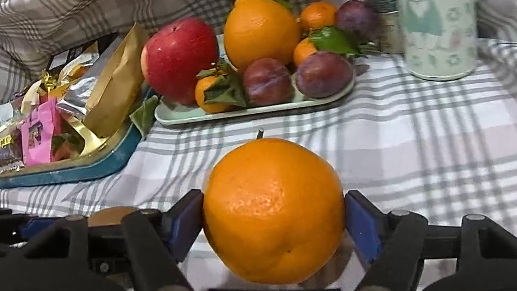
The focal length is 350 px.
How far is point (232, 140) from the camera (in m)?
0.28
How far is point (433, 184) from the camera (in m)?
0.19
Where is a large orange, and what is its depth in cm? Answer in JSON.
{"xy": [272, 212], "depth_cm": 11.6}
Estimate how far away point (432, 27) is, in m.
0.23
